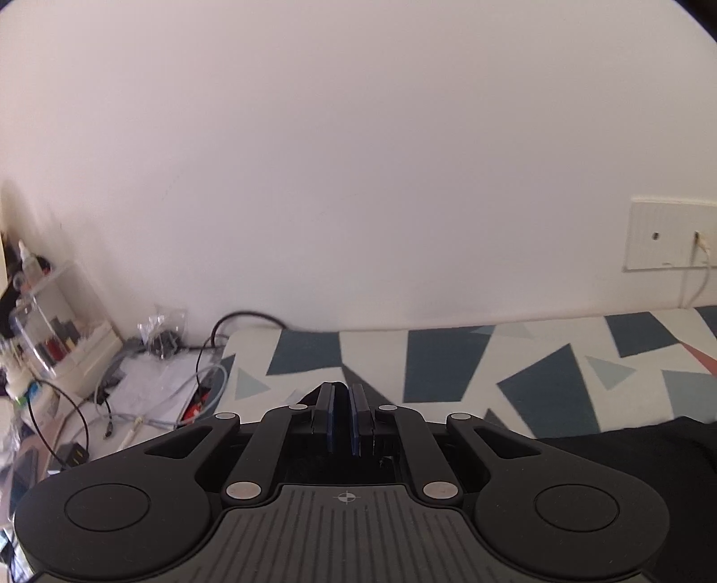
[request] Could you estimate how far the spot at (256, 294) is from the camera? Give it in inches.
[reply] 20.1
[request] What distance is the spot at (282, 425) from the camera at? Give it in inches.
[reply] 3.3
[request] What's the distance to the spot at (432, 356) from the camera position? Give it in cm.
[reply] 37.4
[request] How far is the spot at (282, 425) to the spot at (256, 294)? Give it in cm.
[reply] 44.6
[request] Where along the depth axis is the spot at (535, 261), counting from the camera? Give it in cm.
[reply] 37.7
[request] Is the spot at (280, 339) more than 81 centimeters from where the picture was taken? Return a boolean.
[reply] false
